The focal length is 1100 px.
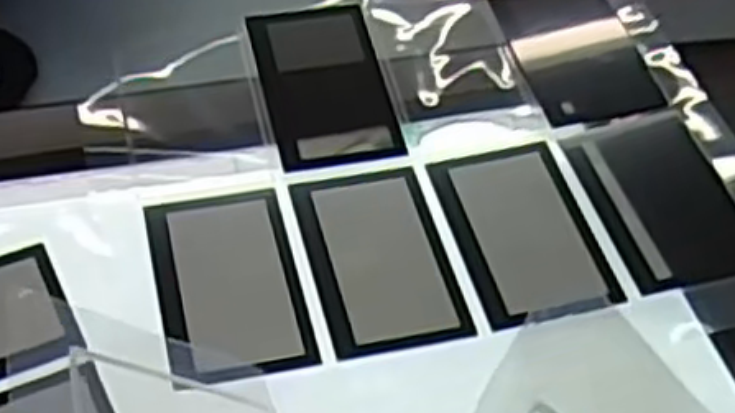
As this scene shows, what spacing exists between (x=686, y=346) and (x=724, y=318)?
20 millimetres

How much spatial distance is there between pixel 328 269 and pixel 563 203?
9.8 cm

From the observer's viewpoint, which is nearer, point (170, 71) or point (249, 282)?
point (249, 282)

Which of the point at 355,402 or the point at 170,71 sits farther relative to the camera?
the point at 170,71

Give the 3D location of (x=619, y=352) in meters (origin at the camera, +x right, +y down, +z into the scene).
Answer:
(0.089, 0.052, 0.392)

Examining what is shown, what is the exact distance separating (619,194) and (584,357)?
82 mm

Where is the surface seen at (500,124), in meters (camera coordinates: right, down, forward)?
(0.056, -0.035, 0.468)

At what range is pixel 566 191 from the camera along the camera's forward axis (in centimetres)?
44.2

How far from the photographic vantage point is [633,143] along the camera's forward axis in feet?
1.51

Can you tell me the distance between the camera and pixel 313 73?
0.47 meters

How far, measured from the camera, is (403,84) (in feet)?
1.56

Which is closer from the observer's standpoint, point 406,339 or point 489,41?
point 406,339

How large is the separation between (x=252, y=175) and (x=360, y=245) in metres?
0.06

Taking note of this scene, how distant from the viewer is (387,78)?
47.7 cm

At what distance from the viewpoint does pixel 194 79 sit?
0.47 meters

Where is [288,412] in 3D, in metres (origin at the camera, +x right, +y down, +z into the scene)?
(-0.026, 0.069, 0.368)

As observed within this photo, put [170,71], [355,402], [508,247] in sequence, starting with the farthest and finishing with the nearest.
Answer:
[170,71], [508,247], [355,402]

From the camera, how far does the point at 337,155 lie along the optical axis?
452 mm

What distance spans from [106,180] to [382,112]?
0.12m

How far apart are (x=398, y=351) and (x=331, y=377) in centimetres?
2.7

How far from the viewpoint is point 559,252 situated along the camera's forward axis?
42.1cm

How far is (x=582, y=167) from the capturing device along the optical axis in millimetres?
452

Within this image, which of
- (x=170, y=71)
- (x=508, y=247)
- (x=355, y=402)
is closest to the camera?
(x=355, y=402)
